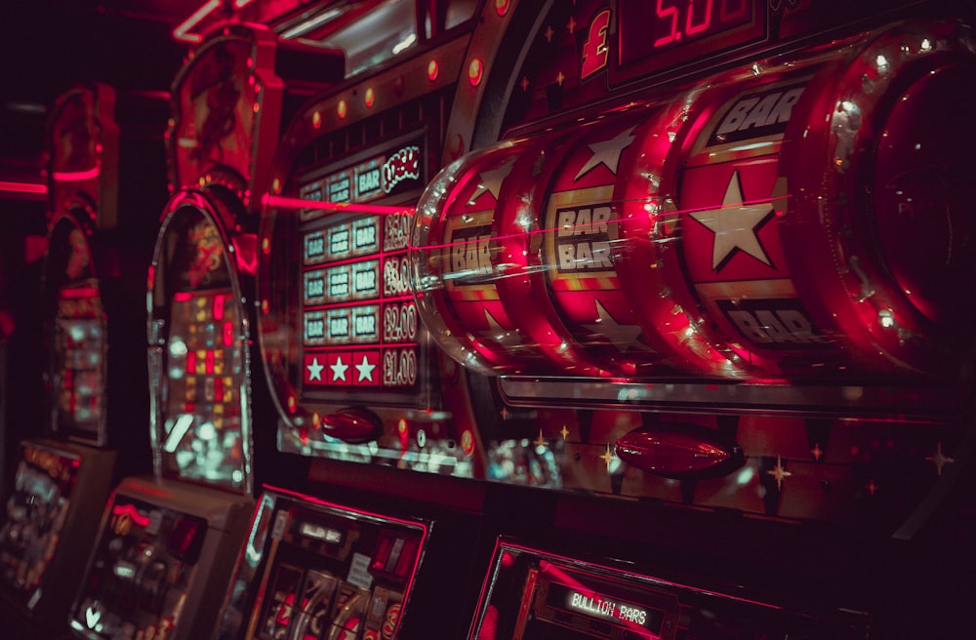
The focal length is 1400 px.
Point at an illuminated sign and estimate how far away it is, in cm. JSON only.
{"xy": [360, 275], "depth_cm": 178.3}
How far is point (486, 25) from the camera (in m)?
1.565
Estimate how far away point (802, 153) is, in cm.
112.7
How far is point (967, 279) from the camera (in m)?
1.121
